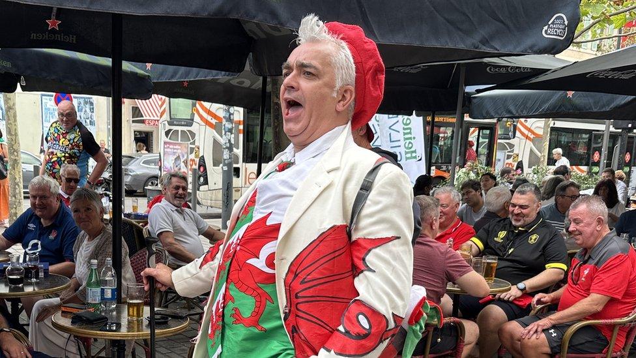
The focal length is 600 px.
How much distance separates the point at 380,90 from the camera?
1.66 m

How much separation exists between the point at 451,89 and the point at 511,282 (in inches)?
164

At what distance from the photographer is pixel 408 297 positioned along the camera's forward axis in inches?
57.6

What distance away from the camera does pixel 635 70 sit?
5.06 meters

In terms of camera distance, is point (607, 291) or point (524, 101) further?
point (524, 101)

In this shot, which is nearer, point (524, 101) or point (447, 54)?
point (447, 54)

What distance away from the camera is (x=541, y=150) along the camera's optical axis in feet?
77.9

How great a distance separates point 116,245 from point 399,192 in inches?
104

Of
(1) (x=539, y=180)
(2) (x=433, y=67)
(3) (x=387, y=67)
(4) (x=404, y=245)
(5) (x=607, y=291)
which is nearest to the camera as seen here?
(4) (x=404, y=245)

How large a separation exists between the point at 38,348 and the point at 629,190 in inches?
708

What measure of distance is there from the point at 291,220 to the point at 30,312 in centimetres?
384

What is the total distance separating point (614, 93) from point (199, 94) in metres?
5.15

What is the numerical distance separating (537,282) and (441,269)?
4.65 ft

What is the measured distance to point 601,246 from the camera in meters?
4.18

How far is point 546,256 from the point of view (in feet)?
16.1

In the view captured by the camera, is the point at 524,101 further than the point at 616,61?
Yes

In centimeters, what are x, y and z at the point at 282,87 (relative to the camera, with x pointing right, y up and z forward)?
(-10, 25, 163)

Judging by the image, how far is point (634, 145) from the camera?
23.8 meters

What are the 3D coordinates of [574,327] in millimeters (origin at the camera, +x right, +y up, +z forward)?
(1692, -980, 3988)

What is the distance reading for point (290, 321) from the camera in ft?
4.86

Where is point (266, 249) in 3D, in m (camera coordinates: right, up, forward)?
(-0.13, -0.18, 1.57)

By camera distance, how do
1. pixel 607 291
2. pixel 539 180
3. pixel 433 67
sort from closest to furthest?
1. pixel 607 291
2. pixel 433 67
3. pixel 539 180

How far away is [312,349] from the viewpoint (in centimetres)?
146
